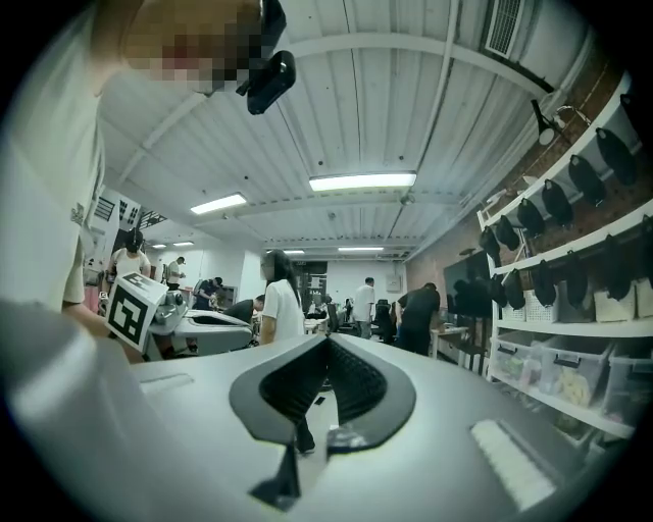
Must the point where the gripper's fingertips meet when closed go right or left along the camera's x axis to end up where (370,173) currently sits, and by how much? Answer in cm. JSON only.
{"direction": "right", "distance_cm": 44.4}

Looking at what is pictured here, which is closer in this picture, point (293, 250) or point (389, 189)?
point (389, 189)

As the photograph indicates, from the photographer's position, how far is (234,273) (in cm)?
397.9

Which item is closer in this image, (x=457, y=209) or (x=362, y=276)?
(x=457, y=209)

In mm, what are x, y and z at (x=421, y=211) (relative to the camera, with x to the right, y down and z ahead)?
(1804, -940, 2644)

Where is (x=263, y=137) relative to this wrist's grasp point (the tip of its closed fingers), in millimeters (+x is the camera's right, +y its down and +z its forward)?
(-705, -1417, 1264)

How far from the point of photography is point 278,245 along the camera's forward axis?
15.094 feet

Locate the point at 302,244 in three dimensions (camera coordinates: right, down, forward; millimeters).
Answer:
(-750, -470, 4461)

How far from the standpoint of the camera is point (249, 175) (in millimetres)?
1966

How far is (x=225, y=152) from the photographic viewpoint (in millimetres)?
1501

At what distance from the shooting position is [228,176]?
193.7 centimetres

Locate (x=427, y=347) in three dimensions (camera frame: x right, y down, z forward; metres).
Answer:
(1.302, 1.148, 1.678)

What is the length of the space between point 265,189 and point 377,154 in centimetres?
174.2

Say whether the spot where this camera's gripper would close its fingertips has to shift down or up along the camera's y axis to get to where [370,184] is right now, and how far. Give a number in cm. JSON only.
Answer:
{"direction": "up", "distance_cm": 88.9}

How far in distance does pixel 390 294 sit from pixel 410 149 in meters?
3.94

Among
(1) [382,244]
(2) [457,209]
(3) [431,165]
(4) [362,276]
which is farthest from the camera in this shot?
(4) [362,276]

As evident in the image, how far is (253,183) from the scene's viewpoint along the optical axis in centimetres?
212.2

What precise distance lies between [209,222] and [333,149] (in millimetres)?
3116

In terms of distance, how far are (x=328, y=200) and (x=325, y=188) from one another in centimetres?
74.3

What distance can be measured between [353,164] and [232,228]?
3.51m

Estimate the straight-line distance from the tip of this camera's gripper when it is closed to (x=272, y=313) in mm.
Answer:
852

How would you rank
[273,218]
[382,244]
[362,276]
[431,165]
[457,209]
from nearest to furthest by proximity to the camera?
[431,165] < [457,209] < [273,218] < [382,244] < [362,276]

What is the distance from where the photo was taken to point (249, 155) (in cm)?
160.3

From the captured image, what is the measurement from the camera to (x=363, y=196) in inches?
90.29

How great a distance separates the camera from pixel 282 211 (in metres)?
2.60

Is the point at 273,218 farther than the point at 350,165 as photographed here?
Yes

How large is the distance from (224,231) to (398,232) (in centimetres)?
475.1
